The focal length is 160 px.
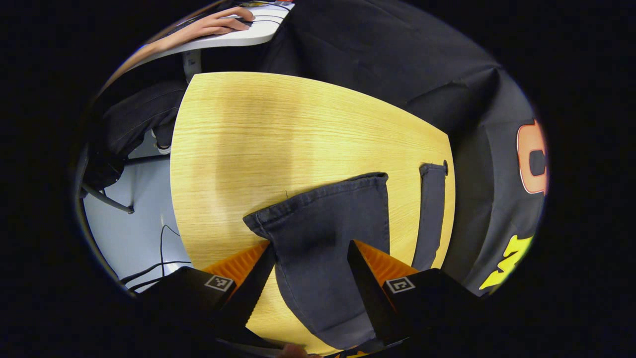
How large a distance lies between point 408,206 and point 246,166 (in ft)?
0.89

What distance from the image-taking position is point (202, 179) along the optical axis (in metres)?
0.12

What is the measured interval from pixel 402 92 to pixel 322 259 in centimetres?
73.9

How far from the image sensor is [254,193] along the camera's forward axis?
0.14 metres

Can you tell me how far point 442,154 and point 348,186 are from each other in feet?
1.35

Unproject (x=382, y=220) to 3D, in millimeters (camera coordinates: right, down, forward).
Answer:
(96, 62, 211)

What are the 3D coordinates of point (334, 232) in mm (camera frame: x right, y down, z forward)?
(20, 66, 172)

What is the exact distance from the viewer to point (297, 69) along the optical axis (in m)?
0.56

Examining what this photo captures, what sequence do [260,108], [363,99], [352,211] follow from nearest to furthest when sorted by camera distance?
1. [260,108]
2. [352,211]
3. [363,99]

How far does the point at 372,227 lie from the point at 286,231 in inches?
4.68

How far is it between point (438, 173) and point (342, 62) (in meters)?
0.61

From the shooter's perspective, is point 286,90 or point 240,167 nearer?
point 240,167

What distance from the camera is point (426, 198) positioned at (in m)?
0.29

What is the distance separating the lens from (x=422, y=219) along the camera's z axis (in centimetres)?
27.8

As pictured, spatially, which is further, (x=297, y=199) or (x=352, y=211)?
(x=352, y=211)

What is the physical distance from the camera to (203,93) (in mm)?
114

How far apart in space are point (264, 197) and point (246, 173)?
3.1cm

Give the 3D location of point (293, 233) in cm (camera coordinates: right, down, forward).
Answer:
(-2.4, 5.9, 15.1)

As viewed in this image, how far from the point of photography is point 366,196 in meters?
0.20

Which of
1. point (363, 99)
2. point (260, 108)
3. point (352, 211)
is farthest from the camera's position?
point (363, 99)

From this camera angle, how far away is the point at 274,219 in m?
0.14

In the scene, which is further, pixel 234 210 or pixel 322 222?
pixel 322 222

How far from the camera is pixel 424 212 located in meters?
0.28
